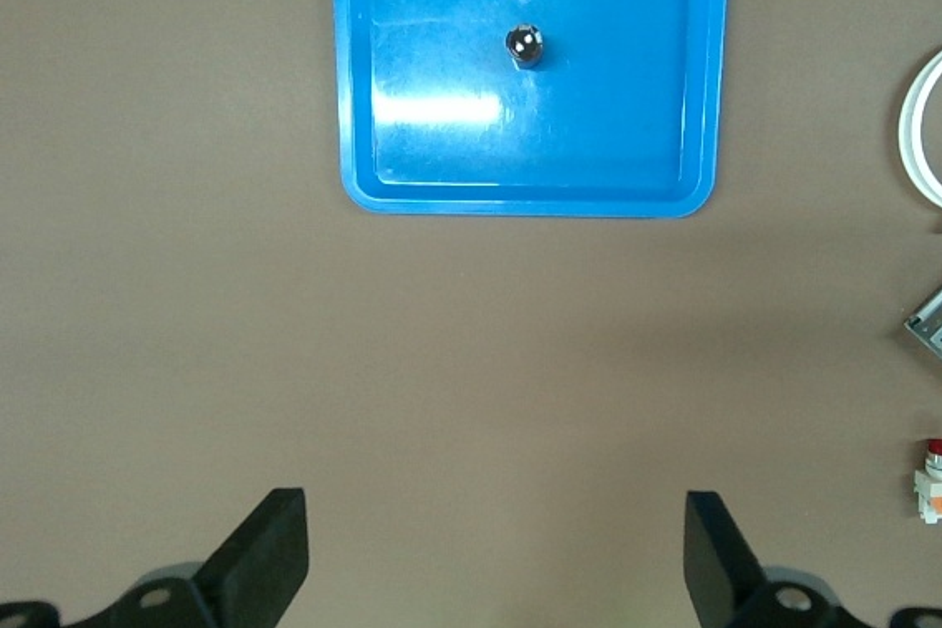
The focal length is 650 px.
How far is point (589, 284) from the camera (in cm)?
61.5
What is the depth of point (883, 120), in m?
0.580
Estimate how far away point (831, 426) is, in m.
0.636
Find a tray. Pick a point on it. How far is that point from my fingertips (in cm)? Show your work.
Where the fingertips would meet: pixel (495, 526), depth ~ 16.4 cm
Tray: pixel (533, 199), depth ~ 58.2 cm
Ahead = object depth - fingertip depth = 58.2 - 16.4 = 41.8 cm
Right of the fingertips ~ 0.8 cm
Down from the fingertips ~ -13.8 cm
Straight-line distance = sqrt(ahead**2 + right**2 + down**2) = sqrt(41.8**2 + 0.8**2 + (-13.8)**2) = 44.0 cm
